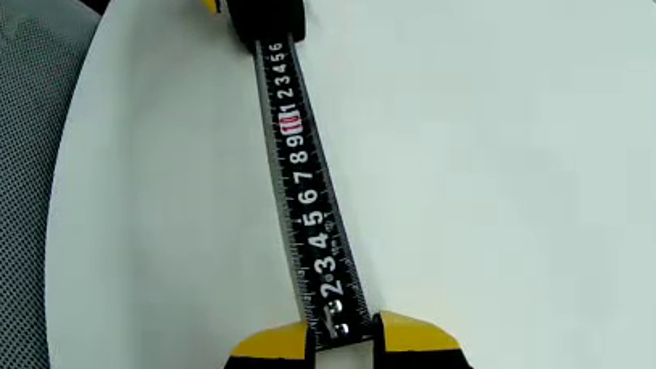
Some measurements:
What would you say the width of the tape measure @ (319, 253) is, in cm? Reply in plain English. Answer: Something like 2.4 cm.
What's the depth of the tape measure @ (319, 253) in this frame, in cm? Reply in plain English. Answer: About 13.1 cm.
